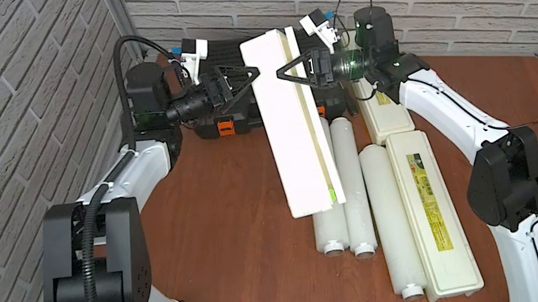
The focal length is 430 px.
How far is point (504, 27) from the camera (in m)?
1.207
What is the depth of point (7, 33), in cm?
74.1
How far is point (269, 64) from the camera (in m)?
0.781
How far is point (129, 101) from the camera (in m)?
0.652
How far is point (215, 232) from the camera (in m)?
0.899
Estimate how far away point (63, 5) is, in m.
0.912
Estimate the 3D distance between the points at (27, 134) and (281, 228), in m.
0.521
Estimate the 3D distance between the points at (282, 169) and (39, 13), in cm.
56.5
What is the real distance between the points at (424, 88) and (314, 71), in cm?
19.4
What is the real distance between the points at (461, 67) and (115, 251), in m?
1.011
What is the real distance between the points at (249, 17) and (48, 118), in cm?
54.4
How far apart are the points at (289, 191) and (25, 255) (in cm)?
51.9
